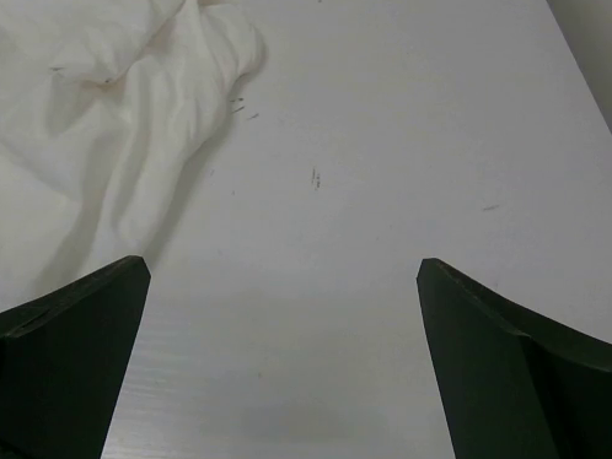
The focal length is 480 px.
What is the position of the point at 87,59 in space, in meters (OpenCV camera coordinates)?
(-0.154, -0.120, 0.330)

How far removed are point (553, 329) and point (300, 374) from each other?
0.601 ft

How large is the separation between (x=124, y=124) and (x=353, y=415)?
0.765ft

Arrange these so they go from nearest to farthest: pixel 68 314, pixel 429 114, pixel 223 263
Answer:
pixel 68 314
pixel 223 263
pixel 429 114

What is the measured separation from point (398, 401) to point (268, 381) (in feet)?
0.224

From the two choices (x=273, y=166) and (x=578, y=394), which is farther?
(x=273, y=166)

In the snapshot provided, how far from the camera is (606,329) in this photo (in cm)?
28.4

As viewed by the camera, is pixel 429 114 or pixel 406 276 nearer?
pixel 406 276

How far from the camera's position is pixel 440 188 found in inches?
13.21

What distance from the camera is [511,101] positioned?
392 millimetres

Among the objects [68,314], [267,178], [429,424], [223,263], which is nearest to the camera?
[68,314]

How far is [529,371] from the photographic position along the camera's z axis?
0.263ft

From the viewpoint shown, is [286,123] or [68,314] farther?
[286,123]

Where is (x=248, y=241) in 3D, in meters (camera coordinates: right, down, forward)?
(-0.036, 0.007, 0.302)

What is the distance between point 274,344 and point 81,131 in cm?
18.3

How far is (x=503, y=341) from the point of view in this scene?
3.54 inches

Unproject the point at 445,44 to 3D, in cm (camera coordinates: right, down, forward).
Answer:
(12.7, -16.8, 43.1)

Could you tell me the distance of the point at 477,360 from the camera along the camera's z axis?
0.103 m

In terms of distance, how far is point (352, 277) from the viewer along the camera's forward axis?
292 mm

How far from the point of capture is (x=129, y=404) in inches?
9.60

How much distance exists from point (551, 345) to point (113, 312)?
3.97 inches

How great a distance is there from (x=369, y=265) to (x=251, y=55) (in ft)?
0.674

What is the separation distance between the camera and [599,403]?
62mm
